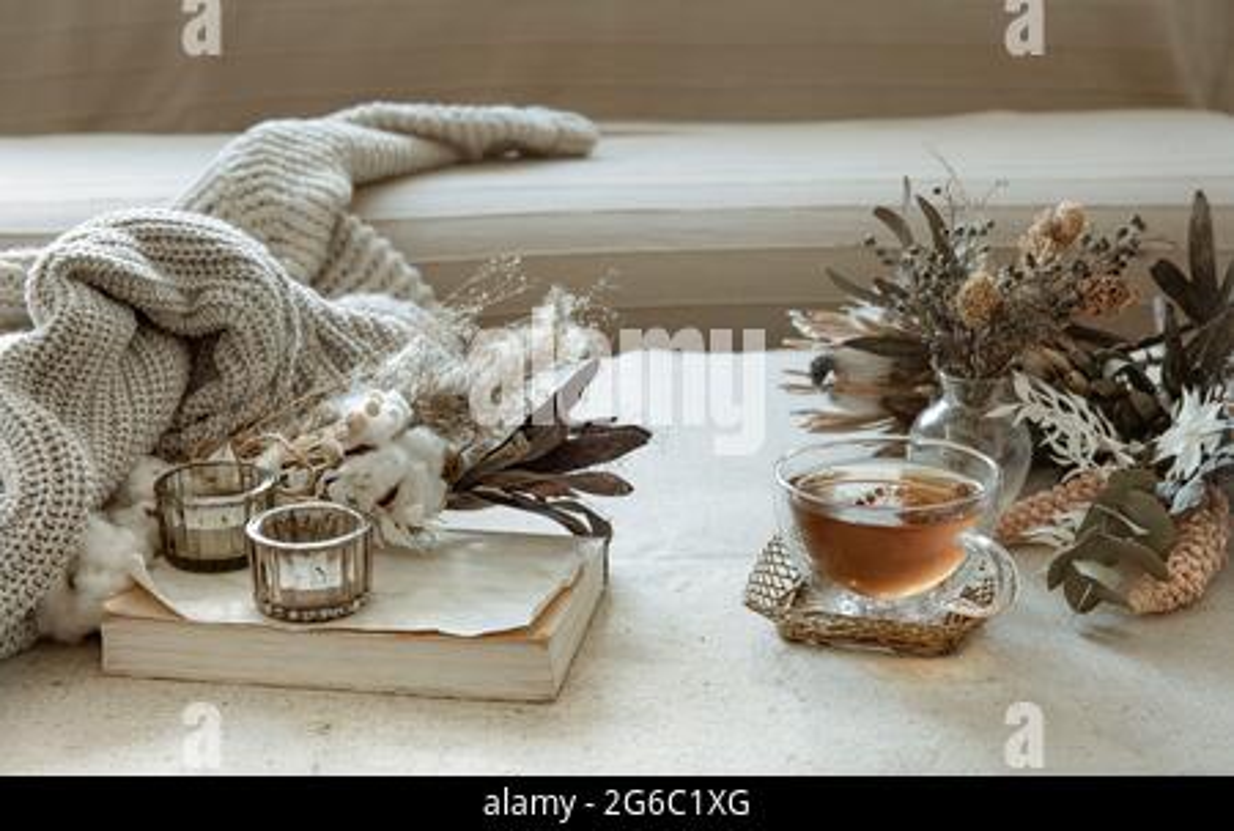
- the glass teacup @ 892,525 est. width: 0.09 meters.
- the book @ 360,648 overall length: 0.23 meters.
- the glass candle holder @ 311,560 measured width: 0.06 meters.
